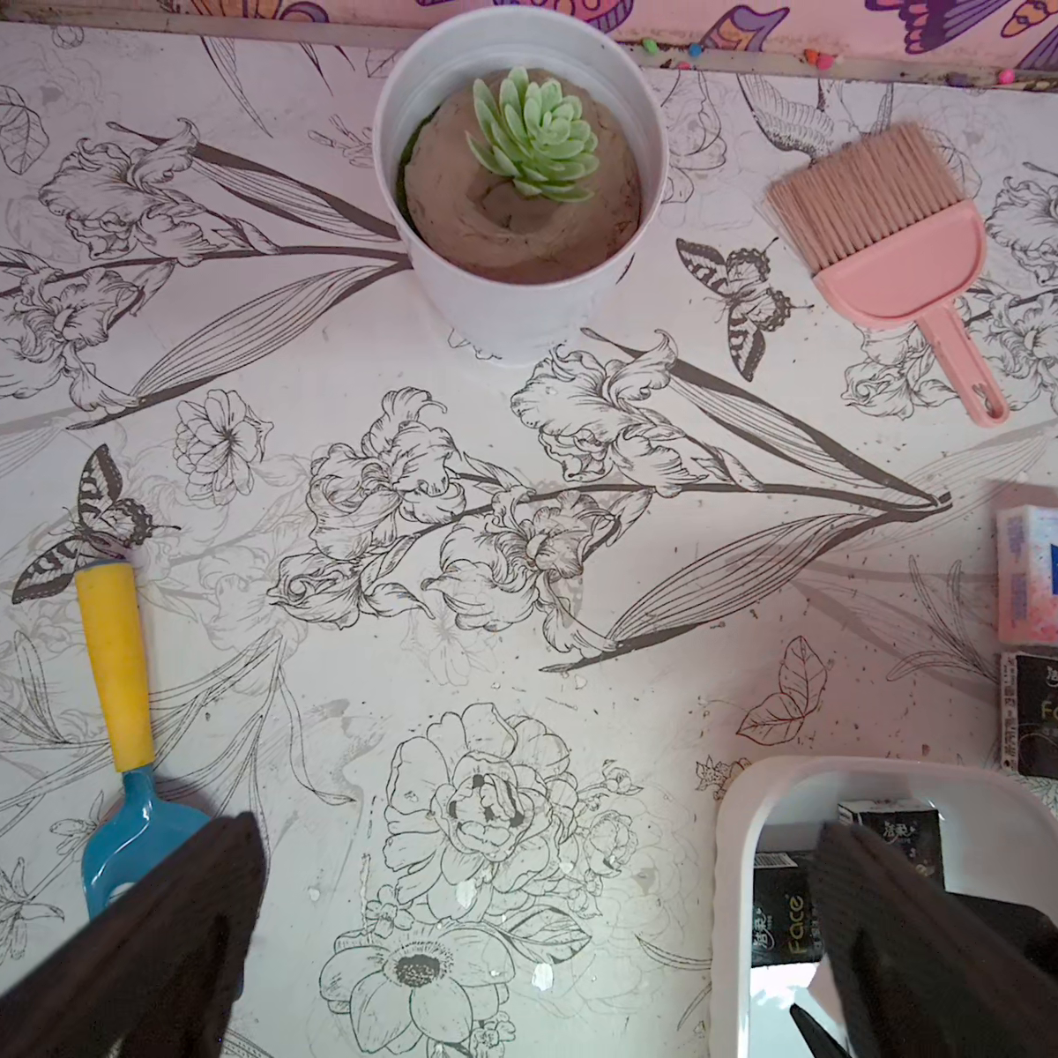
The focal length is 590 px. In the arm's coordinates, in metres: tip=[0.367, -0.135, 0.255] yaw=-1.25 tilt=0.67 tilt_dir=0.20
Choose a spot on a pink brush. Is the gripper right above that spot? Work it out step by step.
Pink brush: pixel (883, 246)
Where the gripper would land: (508, 703)
Gap right in the image ~ 0.241 m
Gap up in the image ~ 0.266 m
Image right, in the arm's axes = (cos(yaw), sin(yaw)) = (cos(-1.25), sin(-1.25)) = (0.315, -0.949)
Image up, in the arm's axes = (-sin(yaw), cos(yaw)) = (0.949, 0.315)
Move = gap right * image right + gap up * image up = 0.241 * (0.315, -0.949) + 0.266 * (0.949, 0.315) = (0.328, -0.145) m
Goal = tip + move = (0.367, -0.135) + (0.328, -0.145) = (0.695, -0.280) m
Distance to move = sqrt(0.328**2 + (-0.145)**2) = 0.359 m
Lined up (within 0.02 m)? 0.359 >= 0.02, so no
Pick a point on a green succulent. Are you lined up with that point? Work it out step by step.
Green succulent: pixel (538, 142)
Where the gripper would land: (508, 703)
Gap right in the image ~ 0.009 m
Gap up in the image ~ 0.227 m
Image right, in the arm's axes = (cos(yaw), sin(yaw)) = (cos(-1.25), sin(-1.25)) = (0.315, -0.949)
Image up, in the arm's axes = (-sin(yaw), cos(yaw)) = (0.949, 0.315)
Move = gap right * image right + gap up * image up = 0.009 * (0.315, -0.949) + 0.227 * (0.949, 0.315) = (0.218, 0.063) m
Goal = tip + move = (0.367, -0.135) + (0.218, 0.063) = (0.585, -0.072) m
Distance to move = sqrt(0.218**2 + 0.063**2) = 0.227 m
Lined up (within 0.02 m)? 0.227 >= 0.02, so no
